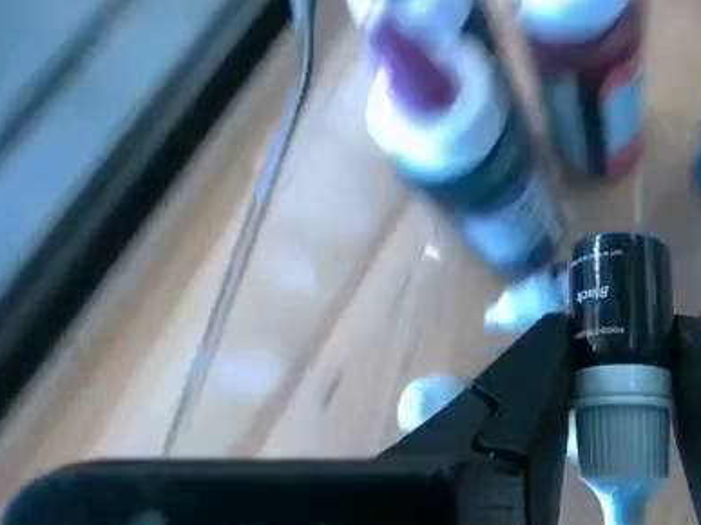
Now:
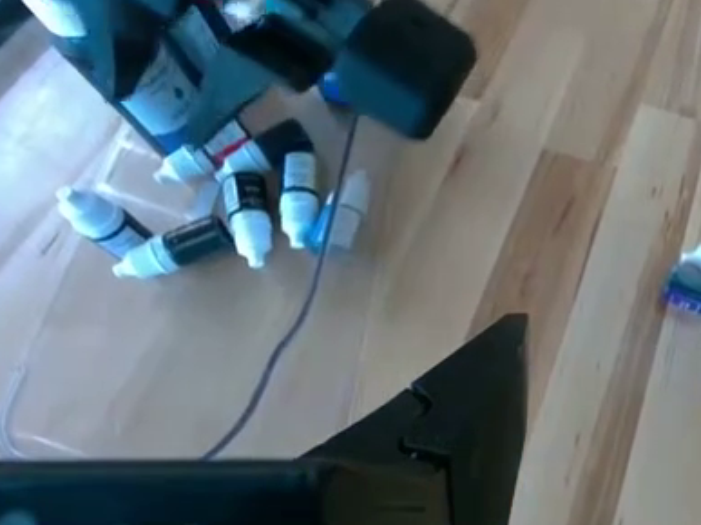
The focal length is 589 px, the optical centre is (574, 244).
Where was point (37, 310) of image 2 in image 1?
hidden
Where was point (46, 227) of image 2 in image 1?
[320, 364]
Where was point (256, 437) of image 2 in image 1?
out of view
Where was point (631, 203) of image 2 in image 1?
out of view
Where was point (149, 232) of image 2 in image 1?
hidden
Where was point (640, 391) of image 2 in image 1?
out of view
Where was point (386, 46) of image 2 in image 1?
moved
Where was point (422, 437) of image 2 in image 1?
on the gripper
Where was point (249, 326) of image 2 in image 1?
out of view
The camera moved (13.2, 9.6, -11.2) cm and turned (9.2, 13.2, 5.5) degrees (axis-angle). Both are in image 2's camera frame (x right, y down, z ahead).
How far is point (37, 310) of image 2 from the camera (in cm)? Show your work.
Match in image 1: hidden, so can't triangulate
Depth by eye ≈ 27.3 cm
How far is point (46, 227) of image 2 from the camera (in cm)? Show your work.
Match in image 1: (320, 364)
Lens distortion: too large to triangulate
Depth by eye ≈ 29.2 cm
